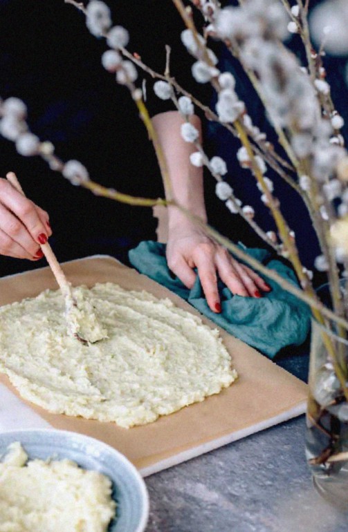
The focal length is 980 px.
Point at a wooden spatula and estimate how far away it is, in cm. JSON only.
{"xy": [72, 307], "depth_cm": 125.6}
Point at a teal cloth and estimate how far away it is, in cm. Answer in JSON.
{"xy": [238, 310], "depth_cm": 129.6}
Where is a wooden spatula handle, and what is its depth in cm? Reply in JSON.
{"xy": [45, 247], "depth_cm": 129.5}
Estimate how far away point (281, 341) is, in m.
1.25
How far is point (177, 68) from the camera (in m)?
1.52
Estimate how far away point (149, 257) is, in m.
1.45
